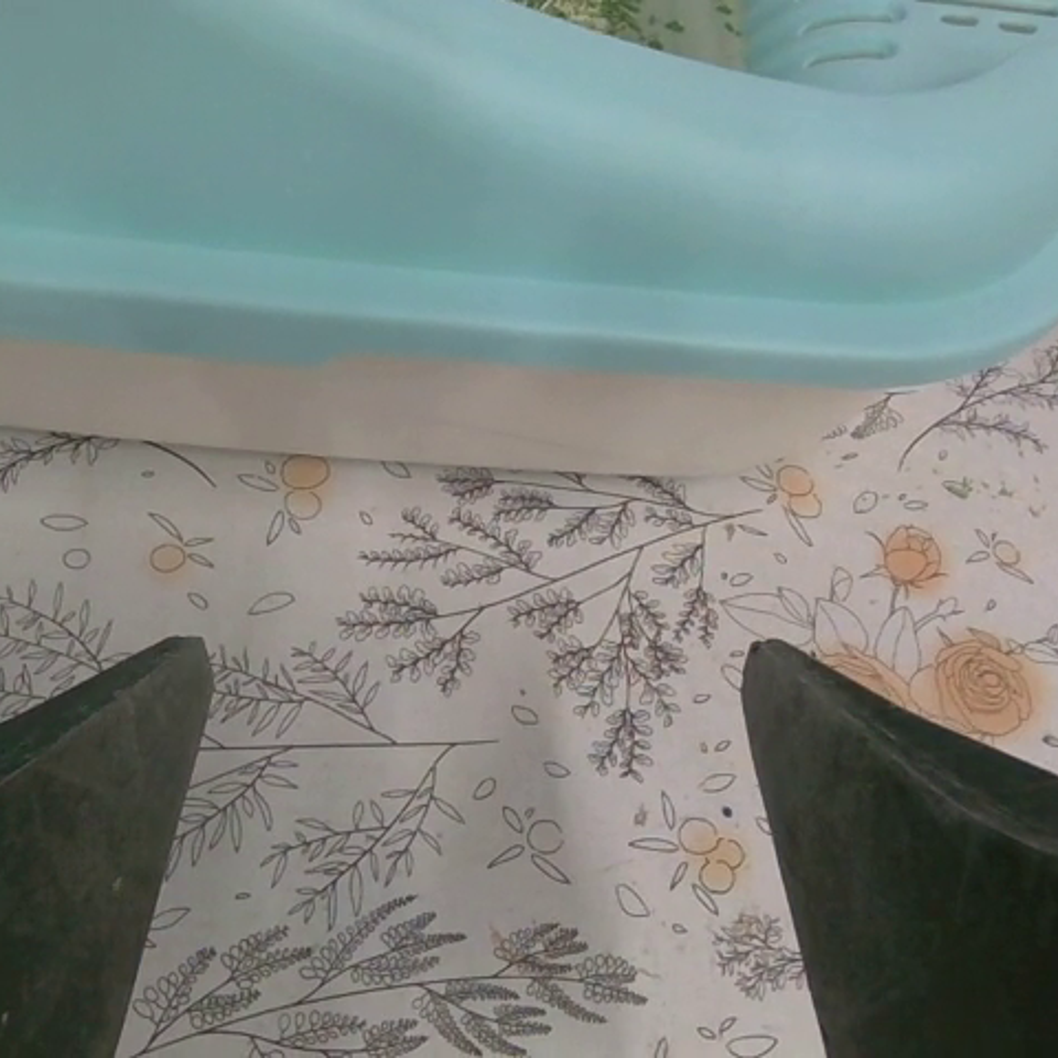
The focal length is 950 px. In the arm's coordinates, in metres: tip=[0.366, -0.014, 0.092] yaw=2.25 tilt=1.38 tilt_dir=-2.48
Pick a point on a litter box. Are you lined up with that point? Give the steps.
Litter box: pixel (366, 230)
Where the gripper would land if it went straight down: (442, 790)
Gap right in the picture ≈ -0.022 m
Gap up in the picture ≈ 0.069 m
Picture right, in the arm's axes = (cos(yaw), sin(yaw)) = (cos(2.25), sin(2.25)) = (-0.628, 0.778)
Picture up, in the arm's axes = (-sin(yaw), cos(yaw)) = (-0.778, -0.628)
Move = gap right · picture right + gap up · picture up = -0.022 · (-0.628, 0.778) + 0.069 · (-0.778, -0.628) = (-0.040, -0.060) m
New position = tip + move = (0.366, -0.014) + (-0.040, -0.060) = (0.326, -0.074) m
Length of the move = √((-0.040)² + (-0.060)²) = 0.072 m
Lined up (within 0.02 m)? 0.072 ≥ 0.02, so no
